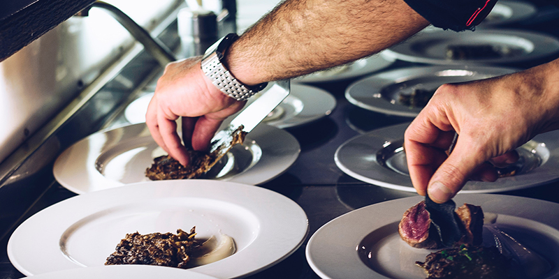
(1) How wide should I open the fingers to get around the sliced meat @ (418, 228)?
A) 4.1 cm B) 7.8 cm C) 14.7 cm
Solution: A
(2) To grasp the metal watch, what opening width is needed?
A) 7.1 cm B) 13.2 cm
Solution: A
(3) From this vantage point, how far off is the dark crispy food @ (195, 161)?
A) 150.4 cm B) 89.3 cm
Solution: B
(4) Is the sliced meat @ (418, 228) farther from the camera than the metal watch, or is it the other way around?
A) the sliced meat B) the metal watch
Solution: B
